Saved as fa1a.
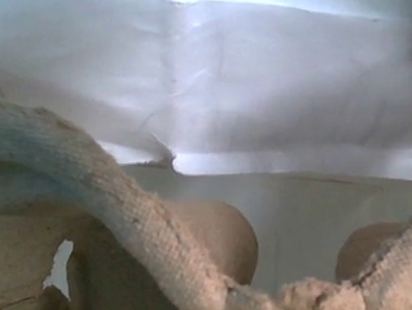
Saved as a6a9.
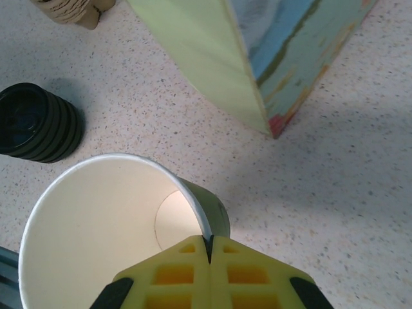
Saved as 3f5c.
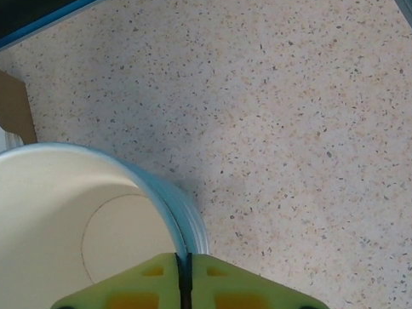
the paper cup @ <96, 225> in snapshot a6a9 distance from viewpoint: 141 mm
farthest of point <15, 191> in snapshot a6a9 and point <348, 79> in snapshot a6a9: point <15, 191> in snapshot a6a9
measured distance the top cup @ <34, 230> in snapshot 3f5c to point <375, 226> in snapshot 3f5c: 261 mm
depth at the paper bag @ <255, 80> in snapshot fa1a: 98 mm
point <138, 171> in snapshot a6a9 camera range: 126 mm
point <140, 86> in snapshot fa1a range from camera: 99 mm
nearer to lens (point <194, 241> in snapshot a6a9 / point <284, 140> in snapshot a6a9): point <194, 241> in snapshot a6a9
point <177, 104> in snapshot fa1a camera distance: 102 mm
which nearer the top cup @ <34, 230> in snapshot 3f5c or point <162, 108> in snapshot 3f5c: the top cup @ <34, 230> in snapshot 3f5c
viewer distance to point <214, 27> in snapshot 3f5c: 312 mm
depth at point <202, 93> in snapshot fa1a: 101 mm
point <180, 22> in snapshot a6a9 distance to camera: 135 mm
